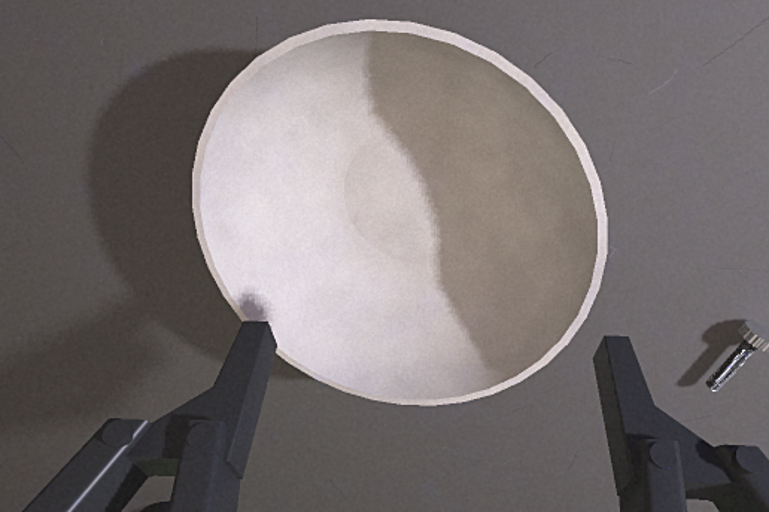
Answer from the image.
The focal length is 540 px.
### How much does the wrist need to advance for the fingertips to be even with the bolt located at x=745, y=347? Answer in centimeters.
Approx. 5.7 cm.

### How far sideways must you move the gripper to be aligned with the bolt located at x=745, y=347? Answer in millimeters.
Right: 127 mm.

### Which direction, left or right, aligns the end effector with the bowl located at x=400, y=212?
Left.

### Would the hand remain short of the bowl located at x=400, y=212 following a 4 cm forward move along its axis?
Yes.

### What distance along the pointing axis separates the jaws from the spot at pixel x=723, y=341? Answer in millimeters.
Approx. 64 mm.

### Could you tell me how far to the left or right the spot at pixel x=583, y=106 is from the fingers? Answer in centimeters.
Right: 5.1 cm.

